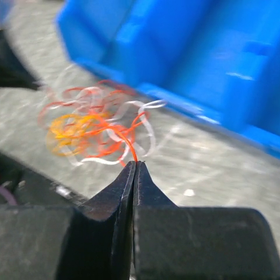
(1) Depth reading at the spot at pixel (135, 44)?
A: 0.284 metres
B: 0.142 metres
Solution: A
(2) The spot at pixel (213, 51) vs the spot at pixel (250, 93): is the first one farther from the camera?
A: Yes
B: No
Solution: A
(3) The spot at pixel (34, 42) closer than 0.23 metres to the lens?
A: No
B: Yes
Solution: A
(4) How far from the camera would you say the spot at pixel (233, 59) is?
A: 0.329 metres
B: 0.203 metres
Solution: A
